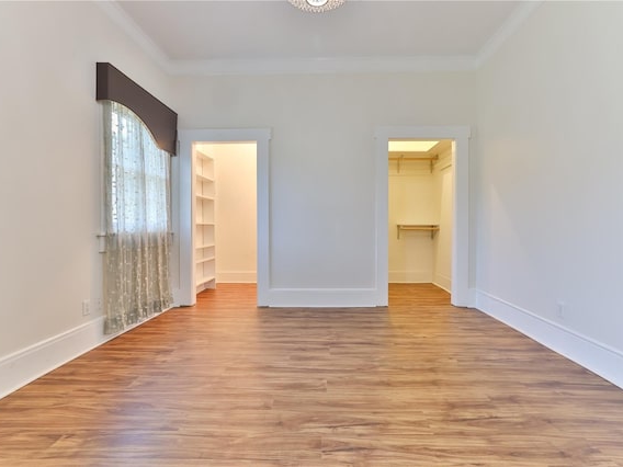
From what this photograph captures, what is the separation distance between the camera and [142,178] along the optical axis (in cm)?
318

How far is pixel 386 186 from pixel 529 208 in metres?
1.50

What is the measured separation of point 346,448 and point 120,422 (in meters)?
1.10

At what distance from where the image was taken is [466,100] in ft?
12.7

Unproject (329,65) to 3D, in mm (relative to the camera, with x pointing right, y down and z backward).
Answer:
(221, -2017, -3855)

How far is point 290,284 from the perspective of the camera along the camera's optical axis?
13.0ft

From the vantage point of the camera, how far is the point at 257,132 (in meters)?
3.91

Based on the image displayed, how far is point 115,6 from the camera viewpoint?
114 inches

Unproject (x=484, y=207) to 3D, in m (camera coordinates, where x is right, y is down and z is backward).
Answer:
(2.00, -0.30, -3.68)

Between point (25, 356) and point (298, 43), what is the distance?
3.59 m

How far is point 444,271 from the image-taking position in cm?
511

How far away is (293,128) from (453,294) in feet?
9.27

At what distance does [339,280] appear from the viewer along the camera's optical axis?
156 inches

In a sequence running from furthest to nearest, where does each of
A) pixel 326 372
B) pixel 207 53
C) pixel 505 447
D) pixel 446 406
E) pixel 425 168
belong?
pixel 425 168 > pixel 207 53 > pixel 326 372 > pixel 446 406 > pixel 505 447

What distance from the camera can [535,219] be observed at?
272cm

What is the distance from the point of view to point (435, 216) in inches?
218

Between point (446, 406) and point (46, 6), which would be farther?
point (46, 6)

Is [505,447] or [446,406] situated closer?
[505,447]

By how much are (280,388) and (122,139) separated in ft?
8.27

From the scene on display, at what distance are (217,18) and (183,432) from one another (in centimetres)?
338

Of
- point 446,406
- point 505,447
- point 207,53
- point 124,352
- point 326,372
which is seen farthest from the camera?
point 207,53

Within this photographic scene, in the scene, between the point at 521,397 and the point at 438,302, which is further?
the point at 438,302

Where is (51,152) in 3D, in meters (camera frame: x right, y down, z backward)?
(-1.78, -0.55, -2.24)
